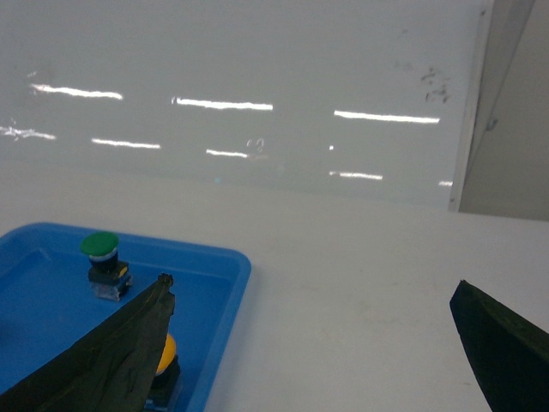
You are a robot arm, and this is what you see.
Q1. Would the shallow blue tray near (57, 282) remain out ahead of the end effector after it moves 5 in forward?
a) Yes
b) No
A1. a)

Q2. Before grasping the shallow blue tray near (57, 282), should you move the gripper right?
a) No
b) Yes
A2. a)

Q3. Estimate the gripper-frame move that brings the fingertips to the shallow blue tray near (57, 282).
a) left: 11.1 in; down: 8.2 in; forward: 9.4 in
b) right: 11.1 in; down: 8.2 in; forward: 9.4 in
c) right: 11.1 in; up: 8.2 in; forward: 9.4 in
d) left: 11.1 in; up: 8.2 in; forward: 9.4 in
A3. a)

